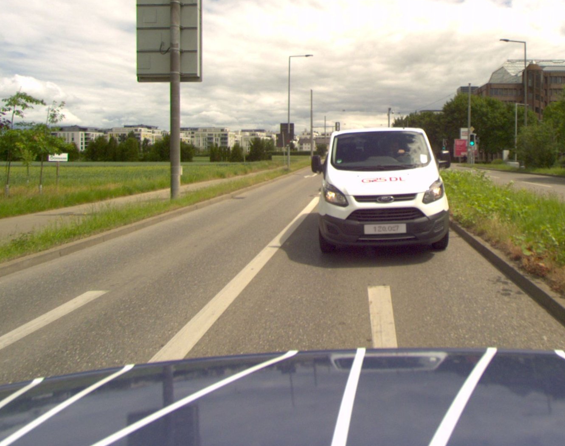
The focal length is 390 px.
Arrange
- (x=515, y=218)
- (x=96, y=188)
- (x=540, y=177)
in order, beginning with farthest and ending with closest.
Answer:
(x=96, y=188)
(x=540, y=177)
(x=515, y=218)

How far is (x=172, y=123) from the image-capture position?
1333 cm

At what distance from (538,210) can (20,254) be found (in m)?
8.82

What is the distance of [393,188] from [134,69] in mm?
11565

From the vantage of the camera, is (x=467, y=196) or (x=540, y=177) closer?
(x=467, y=196)

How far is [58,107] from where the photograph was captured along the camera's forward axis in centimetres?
2145

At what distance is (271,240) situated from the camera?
7921mm

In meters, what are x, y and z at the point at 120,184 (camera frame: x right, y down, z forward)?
(-8.76, -2.37, 24.16)

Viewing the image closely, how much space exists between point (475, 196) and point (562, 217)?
2954 mm

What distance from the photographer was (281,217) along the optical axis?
34.5ft

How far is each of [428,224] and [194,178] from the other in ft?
91.4

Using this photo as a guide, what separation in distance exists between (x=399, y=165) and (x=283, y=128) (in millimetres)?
28576

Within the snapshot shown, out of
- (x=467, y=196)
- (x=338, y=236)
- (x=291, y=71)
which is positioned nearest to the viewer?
(x=338, y=236)

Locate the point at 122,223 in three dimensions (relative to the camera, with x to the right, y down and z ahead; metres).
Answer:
(-3.39, -0.09, 9.63)

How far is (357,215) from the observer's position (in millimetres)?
5095

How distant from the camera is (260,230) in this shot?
29.6 feet

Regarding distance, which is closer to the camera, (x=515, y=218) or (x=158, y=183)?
(x=515, y=218)

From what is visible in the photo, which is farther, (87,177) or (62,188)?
(87,177)

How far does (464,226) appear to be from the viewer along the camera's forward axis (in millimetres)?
6550

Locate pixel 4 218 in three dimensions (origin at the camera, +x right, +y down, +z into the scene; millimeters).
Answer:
(-9198, -385, 15687)

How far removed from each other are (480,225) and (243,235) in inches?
186

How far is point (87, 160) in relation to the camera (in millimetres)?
77941

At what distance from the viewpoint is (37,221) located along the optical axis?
606 inches
